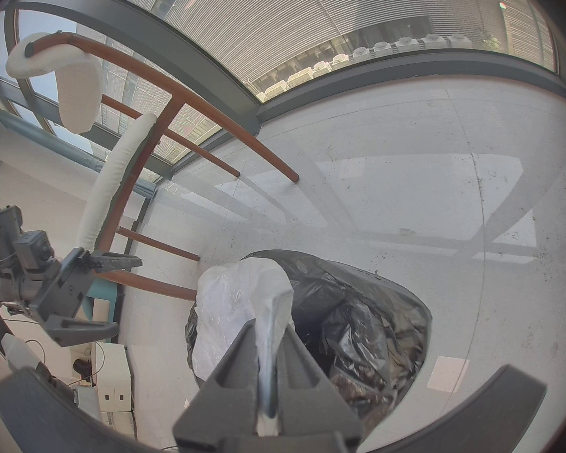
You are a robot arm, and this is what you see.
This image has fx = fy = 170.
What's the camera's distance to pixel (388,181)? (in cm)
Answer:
About 36.6 cm
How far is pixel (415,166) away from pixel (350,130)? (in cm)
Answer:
About 22.5 cm
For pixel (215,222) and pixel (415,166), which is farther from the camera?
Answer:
Pixel (215,222)
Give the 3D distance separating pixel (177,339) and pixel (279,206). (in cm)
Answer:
About 74.3 cm
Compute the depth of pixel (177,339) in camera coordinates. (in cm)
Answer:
About 60.4 cm
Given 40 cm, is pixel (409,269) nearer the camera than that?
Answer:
Yes
